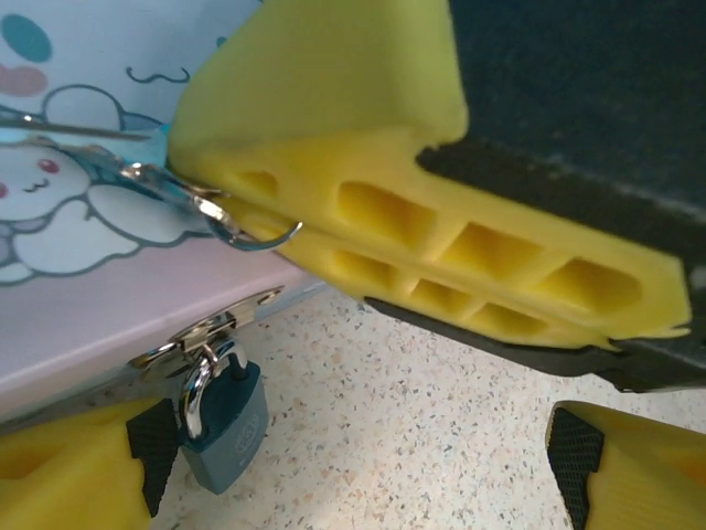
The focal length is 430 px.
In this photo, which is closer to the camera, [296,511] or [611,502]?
[611,502]

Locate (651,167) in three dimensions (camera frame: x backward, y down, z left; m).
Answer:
(-0.031, -0.007, -0.022)

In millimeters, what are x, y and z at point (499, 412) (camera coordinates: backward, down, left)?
(-206, 71, -71)

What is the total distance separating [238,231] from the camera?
6.1 cm

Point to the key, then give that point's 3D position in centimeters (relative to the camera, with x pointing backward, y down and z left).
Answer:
(210, 208), at (-5.5, -0.7, 1.8)

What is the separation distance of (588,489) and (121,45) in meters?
0.112

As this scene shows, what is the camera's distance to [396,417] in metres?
0.167

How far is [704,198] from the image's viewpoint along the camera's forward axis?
31mm

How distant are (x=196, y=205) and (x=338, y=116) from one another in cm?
2.7

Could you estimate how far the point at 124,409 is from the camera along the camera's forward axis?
0.083 meters

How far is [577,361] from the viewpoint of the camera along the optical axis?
0.207ft

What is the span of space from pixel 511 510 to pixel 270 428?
11.8 cm

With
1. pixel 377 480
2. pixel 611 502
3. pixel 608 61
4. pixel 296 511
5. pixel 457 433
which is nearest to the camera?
pixel 608 61

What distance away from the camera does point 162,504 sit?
0.361 feet

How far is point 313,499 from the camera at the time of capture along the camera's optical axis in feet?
0.440

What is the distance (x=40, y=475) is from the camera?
0.060m

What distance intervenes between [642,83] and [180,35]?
0.246 ft

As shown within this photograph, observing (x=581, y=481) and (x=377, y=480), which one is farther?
(x=377, y=480)

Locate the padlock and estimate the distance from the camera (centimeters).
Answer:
(226, 419), 9.8 centimeters

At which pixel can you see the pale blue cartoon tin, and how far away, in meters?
(66, 233), 0.053 meters
